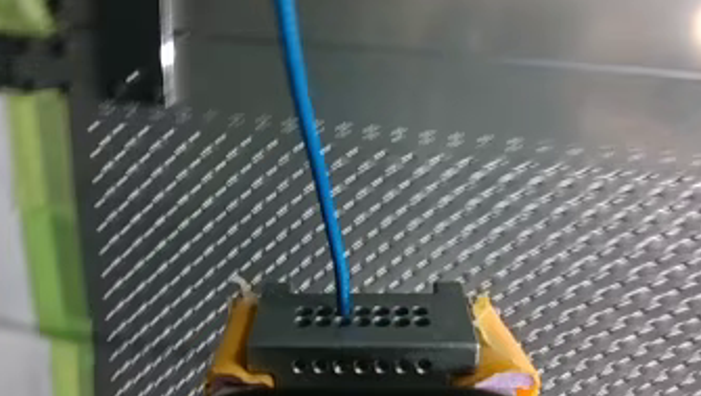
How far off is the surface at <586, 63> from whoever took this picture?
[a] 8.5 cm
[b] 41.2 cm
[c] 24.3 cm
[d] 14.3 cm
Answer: [b]
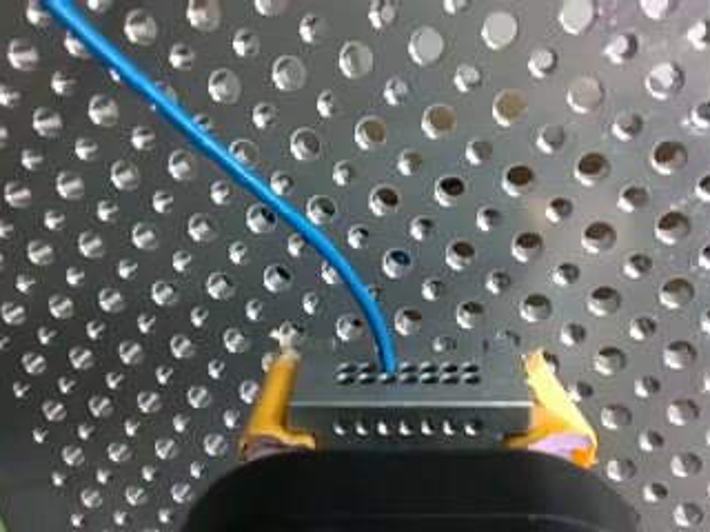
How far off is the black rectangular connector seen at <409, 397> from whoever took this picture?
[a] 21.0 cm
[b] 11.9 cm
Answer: [b]
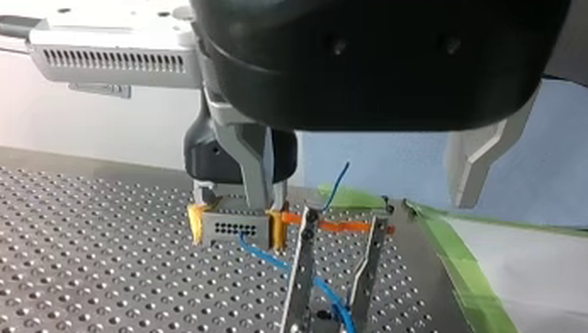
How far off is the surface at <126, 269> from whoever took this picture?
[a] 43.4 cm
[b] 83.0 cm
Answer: [a]
